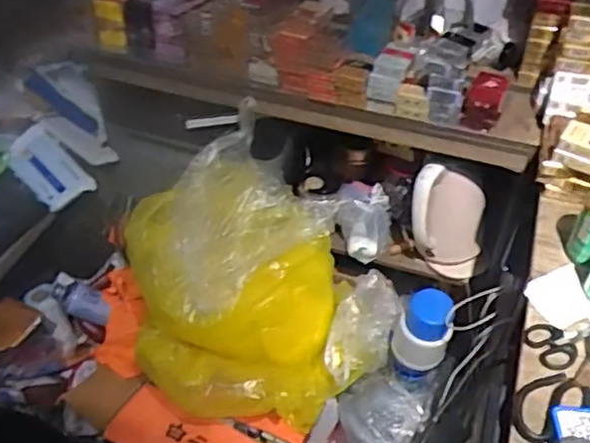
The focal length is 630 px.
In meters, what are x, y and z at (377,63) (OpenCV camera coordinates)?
(0.148, -0.284, 1.140)

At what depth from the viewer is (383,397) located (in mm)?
1239

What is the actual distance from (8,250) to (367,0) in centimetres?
88.2

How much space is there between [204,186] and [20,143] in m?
0.516

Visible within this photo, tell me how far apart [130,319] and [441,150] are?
870 millimetres

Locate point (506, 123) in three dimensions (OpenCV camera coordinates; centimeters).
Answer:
(37.9, -17.5, 113.0)

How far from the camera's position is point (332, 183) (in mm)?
1451

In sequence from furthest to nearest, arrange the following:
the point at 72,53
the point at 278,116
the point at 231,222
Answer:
the point at 72,53
the point at 278,116
the point at 231,222

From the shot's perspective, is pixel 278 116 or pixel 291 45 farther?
pixel 278 116

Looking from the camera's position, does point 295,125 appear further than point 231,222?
Yes

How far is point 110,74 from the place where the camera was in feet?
4.734

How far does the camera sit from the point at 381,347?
116.1 centimetres

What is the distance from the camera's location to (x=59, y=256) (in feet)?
5.344

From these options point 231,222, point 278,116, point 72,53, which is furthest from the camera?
point 72,53

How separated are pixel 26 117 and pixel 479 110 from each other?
1.038 meters

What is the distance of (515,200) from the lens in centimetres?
123.4

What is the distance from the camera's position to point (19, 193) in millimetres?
1412

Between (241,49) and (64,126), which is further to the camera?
(64,126)

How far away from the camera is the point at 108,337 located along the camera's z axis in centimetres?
156.3

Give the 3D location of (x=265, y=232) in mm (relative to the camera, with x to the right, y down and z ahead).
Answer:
(-55, 21, 1180)

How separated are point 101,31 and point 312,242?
0.659 m

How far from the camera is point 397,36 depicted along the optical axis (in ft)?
4.059

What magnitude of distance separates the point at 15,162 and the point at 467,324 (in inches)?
41.19
